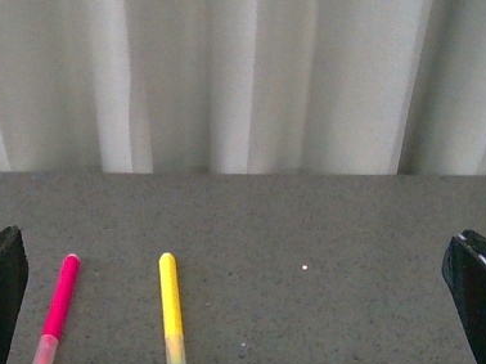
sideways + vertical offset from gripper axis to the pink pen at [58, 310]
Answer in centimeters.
12.0 centimeters to the left and 29.2 centimeters down

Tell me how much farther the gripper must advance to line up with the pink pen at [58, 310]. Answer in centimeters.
Approximately 23.2 centimeters

